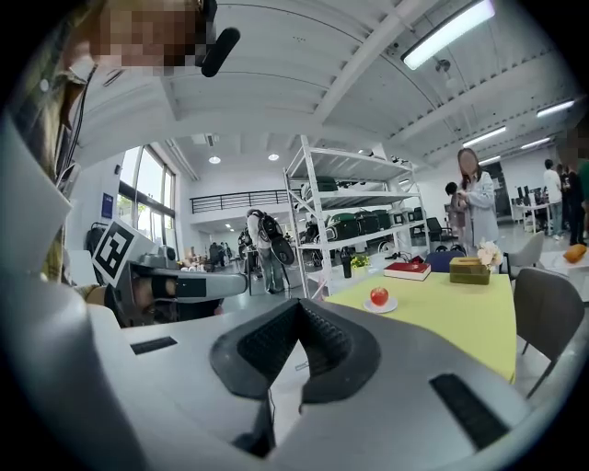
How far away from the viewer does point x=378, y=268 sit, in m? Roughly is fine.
1.34 metres
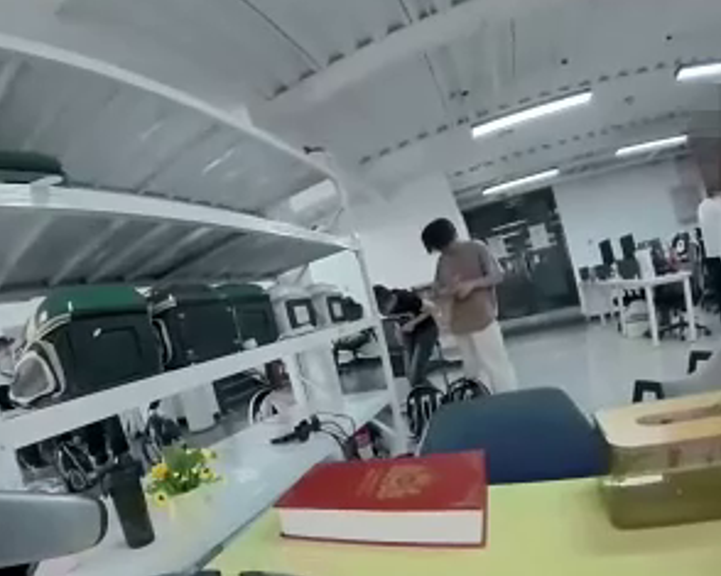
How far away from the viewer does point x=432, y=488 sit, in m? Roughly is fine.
0.43 metres
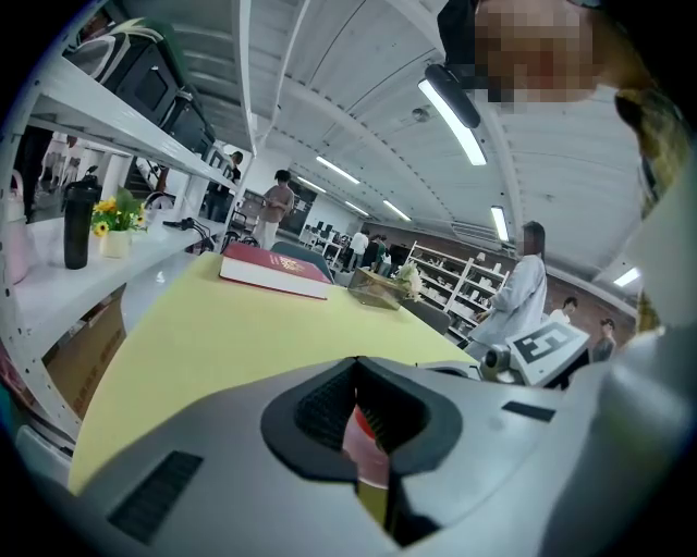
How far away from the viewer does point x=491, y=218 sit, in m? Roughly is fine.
2.81 metres
